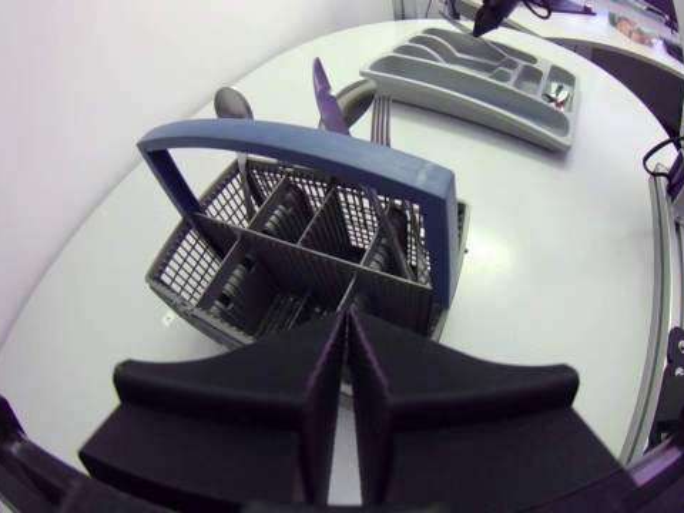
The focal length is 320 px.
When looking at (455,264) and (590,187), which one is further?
(590,187)

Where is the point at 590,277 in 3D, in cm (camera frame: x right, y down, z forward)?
(27.2, 2.8, 27.8)

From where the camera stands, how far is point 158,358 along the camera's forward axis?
0.321 meters

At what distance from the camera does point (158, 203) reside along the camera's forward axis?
473 millimetres

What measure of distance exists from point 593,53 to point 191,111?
7.543 feet

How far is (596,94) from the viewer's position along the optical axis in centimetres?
44.8

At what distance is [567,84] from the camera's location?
1.514ft

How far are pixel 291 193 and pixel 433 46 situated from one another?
51.1 centimetres

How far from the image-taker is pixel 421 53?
0.517 metres

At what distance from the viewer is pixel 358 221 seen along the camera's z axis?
0.943 ft

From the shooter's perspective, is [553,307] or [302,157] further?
[553,307]

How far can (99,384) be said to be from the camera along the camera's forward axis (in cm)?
30.9

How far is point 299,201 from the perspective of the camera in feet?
0.967

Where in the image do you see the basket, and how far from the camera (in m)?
(258, 250), 0.254 m

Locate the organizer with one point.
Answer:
[473,71]

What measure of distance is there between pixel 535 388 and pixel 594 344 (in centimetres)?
30.9

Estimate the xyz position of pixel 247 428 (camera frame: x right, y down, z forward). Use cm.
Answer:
(-1.3, 2.4, 4.0)

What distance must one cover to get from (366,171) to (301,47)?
828mm

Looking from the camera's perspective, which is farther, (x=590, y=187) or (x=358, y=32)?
(x=358, y=32)
